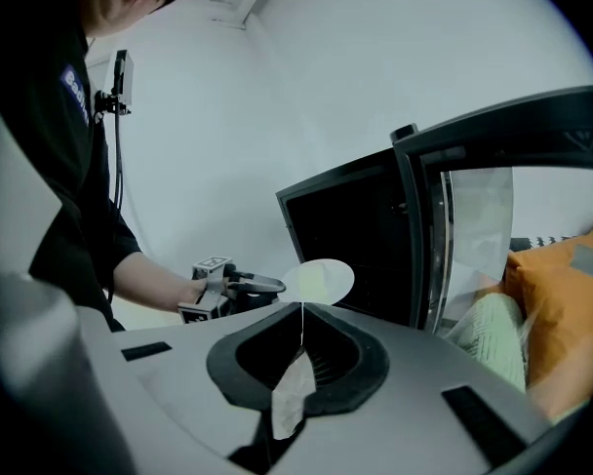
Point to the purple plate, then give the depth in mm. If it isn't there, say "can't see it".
can't see it
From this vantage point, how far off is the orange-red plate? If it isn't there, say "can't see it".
can't see it
